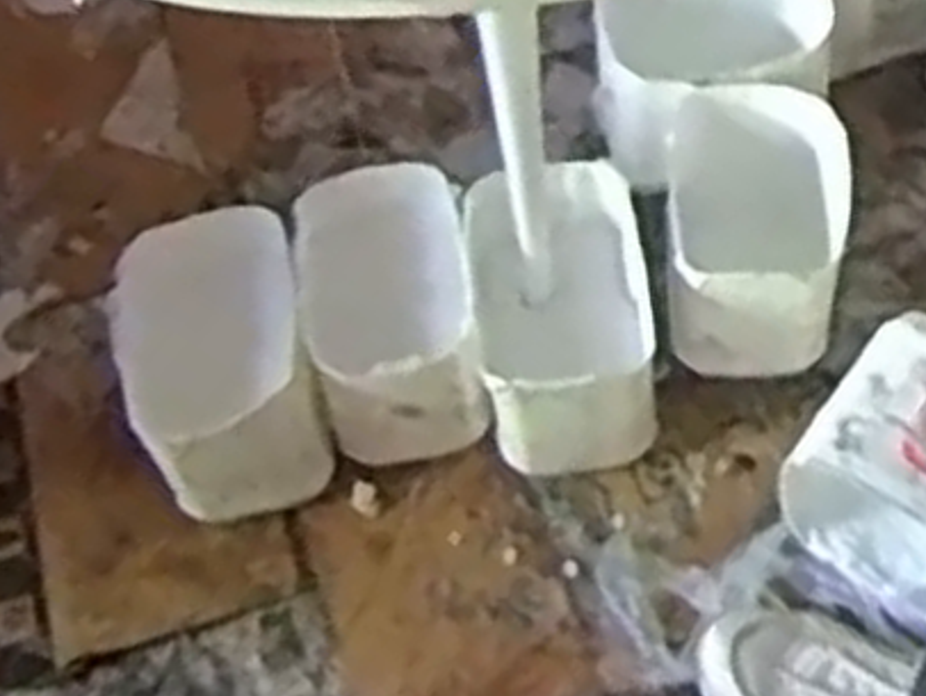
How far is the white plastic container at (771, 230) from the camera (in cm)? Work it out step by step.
Endpoints: (759, 83), (759, 377)
Physical size ≈ 19.7 cm
Size in pixels = 377 - 83 = 294 px
Focal length ≈ 1710 px
Distance from the camera = focal length · physical size / size in pixels = 1710 · 19.7 / 294 = 114.6 cm
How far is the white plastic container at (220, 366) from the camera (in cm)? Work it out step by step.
Endpoints: (182, 218), (248, 517)
Physical size ≈ 19.6 cm
Size in pixels = √((248 - 182)² + (517 - 218)²) = 306 px
Distance from the camera = focal length · physical size / size in pixels = 1710 · 19.6 / 306 = 109.5 cm
